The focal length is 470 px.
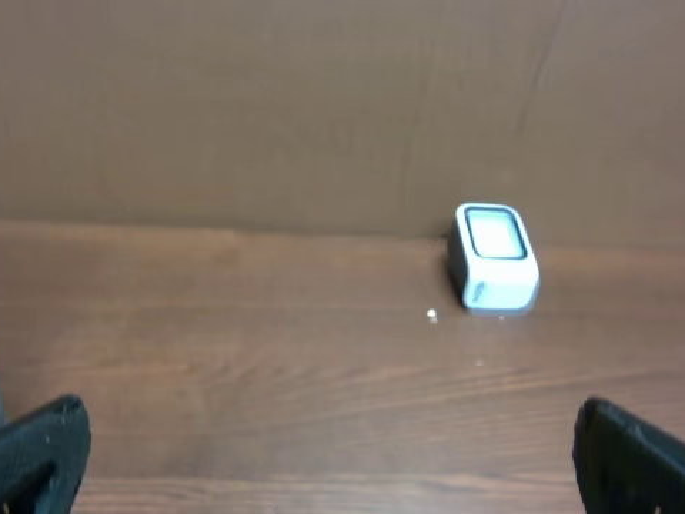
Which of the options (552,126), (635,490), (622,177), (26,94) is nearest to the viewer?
(635,490)

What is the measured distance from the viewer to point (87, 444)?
0.094 metres

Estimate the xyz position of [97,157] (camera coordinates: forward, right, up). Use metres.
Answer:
(0.616, -0.333, 0.135)

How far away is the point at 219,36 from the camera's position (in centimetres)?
54.6

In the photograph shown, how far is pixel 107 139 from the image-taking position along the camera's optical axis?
23.76 inches

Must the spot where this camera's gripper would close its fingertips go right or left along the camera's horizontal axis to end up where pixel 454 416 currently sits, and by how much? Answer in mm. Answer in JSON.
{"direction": "right", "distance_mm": 115}

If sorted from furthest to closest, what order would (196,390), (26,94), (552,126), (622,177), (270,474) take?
(622,177) > (552,126) > (26,94) > (196,390) > (270,474)

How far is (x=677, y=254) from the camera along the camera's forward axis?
2.532 feet

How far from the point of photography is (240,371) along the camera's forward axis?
0.473 metres

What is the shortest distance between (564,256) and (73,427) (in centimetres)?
75.3

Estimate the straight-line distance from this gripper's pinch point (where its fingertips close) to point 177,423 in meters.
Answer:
0.374

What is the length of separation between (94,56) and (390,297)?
0.468 meters

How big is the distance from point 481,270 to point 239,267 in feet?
1.010

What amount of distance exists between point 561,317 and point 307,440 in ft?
1.236

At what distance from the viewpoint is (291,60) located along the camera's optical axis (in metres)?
0.568

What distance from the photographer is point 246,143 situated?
0.622 metres

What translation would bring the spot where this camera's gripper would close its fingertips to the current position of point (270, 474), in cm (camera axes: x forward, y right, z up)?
(29.5, -5.7, -15.1)

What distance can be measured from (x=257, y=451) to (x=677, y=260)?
0.723m

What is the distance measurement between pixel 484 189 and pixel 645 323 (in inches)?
10.85

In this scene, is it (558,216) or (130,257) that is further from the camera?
(558,216)

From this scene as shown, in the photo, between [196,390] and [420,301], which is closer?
[196,390]

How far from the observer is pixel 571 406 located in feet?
1.612

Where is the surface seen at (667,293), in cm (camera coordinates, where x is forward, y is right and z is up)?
(67.8, 46.7, -5.3)

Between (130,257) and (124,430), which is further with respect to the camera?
(130,257)

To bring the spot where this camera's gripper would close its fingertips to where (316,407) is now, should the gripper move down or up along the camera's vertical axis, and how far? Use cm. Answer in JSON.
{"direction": "down", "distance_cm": 11.2}

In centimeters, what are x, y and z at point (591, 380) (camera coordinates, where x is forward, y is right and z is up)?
(52.3, 27.8, -13.8)

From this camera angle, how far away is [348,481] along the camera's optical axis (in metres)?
0.395
